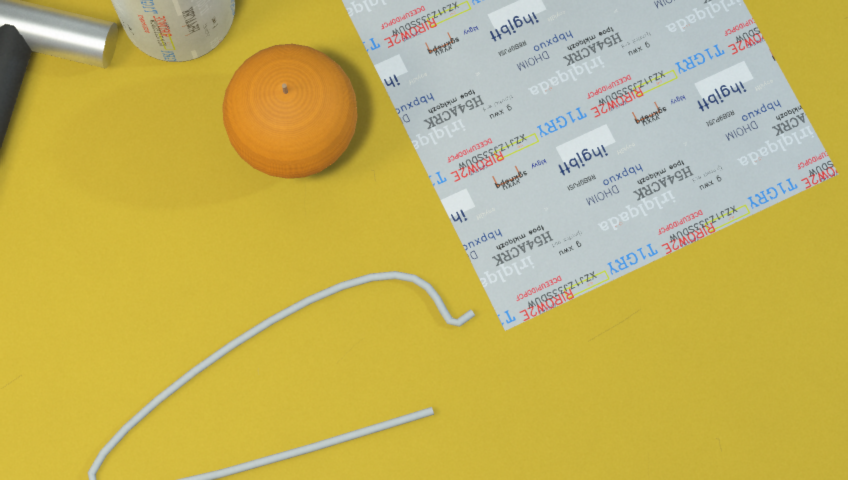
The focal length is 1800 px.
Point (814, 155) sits 1.019 metres from the camera.
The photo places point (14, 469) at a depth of 0.976 metres.
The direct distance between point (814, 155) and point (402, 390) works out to 0.269 metres.
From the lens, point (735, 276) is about 1.002 metres away.
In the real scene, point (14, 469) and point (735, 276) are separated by 0.411 metres, point to point.
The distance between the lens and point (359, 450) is 0.979 metres.
